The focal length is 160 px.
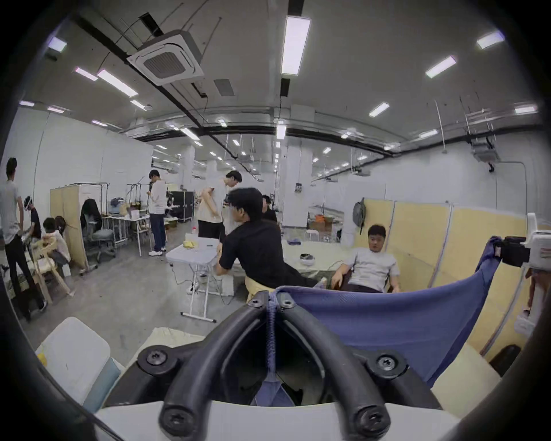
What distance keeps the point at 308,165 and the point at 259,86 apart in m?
3.497

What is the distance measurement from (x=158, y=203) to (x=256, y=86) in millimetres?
4938

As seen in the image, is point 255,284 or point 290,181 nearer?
point 255,284

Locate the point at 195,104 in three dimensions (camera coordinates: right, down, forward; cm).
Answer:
(-331.3, -481.3, 505.0)

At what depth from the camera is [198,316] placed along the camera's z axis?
134.0cm

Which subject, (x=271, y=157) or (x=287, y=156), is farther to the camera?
(x=271, y=157)

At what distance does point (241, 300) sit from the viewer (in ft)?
5.831

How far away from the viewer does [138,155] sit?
3.967 metres

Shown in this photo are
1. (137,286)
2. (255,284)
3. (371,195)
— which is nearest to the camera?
(255,284)

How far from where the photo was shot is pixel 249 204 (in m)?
1.057

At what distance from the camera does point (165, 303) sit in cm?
143.3

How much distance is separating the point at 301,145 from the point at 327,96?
222.1cm

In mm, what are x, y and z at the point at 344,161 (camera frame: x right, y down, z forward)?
(3313, -2912, 7117)

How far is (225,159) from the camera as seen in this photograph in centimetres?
715.8

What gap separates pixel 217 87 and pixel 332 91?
4.089 m

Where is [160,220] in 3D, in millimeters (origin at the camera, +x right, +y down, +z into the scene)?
(-2217, -21, 2640)

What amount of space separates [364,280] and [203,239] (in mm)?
1660

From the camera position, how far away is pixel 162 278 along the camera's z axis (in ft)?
6.296

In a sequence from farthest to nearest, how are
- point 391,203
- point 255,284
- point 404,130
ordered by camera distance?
point 404,130, point 391,203, point 255,284

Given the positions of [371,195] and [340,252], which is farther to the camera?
[371,195]

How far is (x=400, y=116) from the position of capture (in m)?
4.331

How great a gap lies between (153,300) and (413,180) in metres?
8.088

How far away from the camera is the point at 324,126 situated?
5698 millimetres
